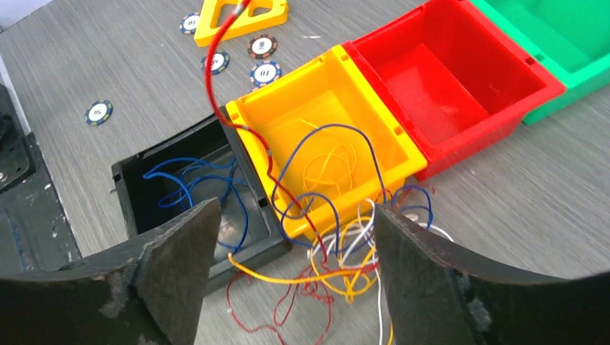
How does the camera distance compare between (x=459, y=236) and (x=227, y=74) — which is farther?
(x=227, y=74)

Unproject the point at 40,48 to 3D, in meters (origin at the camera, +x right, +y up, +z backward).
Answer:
(-0.434, 0.203, -0.522)

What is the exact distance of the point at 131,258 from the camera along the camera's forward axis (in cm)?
8.1

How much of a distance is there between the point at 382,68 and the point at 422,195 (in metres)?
0.16

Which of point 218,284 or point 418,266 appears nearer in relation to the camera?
point 418,266

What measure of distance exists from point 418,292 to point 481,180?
0.26 metres

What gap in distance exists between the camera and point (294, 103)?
36.8cm

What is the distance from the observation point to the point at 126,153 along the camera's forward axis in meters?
0.40

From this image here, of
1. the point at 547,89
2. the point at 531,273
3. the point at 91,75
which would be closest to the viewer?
the point at 531,273

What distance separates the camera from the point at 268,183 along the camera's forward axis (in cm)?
26.1

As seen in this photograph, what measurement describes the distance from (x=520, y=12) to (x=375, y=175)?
0.26 m

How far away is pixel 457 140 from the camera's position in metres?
0.25

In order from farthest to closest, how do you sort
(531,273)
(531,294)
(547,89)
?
(547,89), (531,273), (531,294)

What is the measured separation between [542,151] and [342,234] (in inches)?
8.19

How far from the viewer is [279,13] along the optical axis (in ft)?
1.41

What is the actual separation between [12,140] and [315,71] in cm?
42.4

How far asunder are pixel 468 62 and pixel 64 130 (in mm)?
507

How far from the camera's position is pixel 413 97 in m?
0.36

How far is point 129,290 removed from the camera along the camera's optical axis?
69 millimetres

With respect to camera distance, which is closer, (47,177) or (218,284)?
(218,284)

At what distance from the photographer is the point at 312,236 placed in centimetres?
29.2

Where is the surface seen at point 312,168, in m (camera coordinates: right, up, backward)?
(0.007, 0.004, -0.344)

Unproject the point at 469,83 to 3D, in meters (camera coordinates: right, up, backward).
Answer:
(0.171, 0.093, -0.337)
